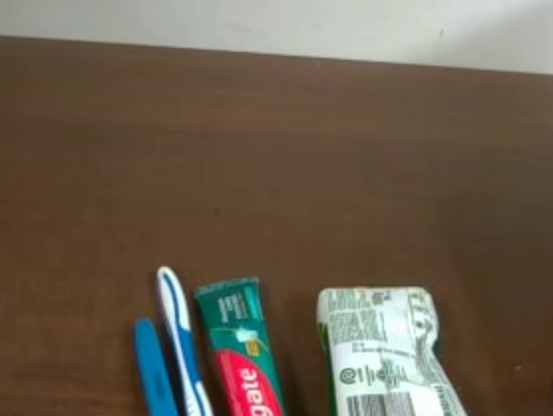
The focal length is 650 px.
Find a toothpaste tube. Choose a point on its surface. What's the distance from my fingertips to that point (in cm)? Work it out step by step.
Where the fingertips would meet: at (253, 362), depth ≈ 9.5 cm
Toothpaste tube: at (227, 299), depth ≈ 32.8 cm
Ahead = object depth − fingertip depth = 32.8 − 9.5 = 23.3 cm
Right of the fingertips ≈ -1.5 cm
Down from the fingertips ≈ 5.0 cm
Total distance = √(ahead² + right² + down²) = √(23.3² + (-1.5)² + 5.0²) = 23.9 cm
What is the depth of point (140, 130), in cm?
49.4
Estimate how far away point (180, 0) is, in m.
0.616
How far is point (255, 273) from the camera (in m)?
0.362
